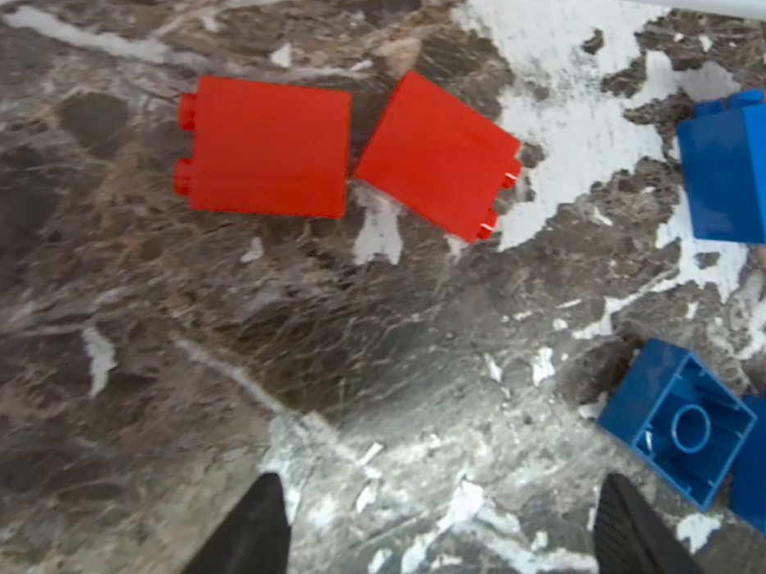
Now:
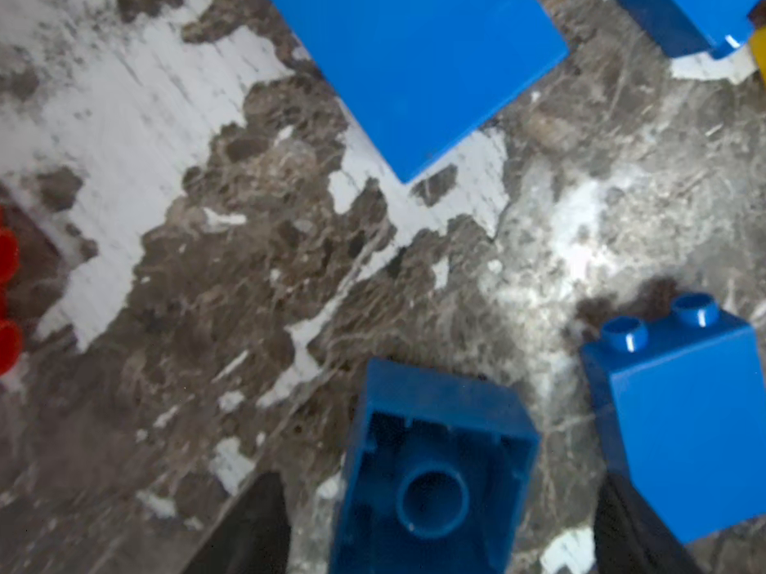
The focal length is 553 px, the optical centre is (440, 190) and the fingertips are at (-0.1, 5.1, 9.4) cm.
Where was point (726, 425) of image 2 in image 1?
out of view
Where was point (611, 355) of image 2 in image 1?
out of view
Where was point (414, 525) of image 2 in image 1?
[677, 439]
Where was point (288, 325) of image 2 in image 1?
[607, 296]
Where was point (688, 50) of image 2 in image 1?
out of view
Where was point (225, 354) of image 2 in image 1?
[569, 295]
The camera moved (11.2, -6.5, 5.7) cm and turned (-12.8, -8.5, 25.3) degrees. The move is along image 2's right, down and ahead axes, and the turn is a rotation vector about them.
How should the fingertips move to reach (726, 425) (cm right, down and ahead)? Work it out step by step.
Match in image 1: out of view, so can't triangulate
Depth ≈ 11.1 cm
Right of the camera ≈ 5.8 cm
Down from the camera ≈ 4.4 cm
From the fingertips = (right, down, depth) − fingertips = (5.8, 4.4, 11.1) − (-0.1, 5.1, 9.4) = (5.9, -0.7, 1.7) cm
If I closed now, would that point be between the fingertips? no
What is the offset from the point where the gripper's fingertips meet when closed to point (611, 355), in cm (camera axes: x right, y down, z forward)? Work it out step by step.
Match in image 1: out of view, so can't triangulate
Depth ≈ 11.3 cm
Right of the camera ≈ 3.5 cm
Down from the camera ≈ 3.2 cm
From the fingertips = (right, down, depth) − fingertips = (3.5, 3.2, 11.3) − (-0.1, 5.1, 9.4) = (3.6, -1.9, 1.9) cm
If I closed now, would that point be between the fingertips? no
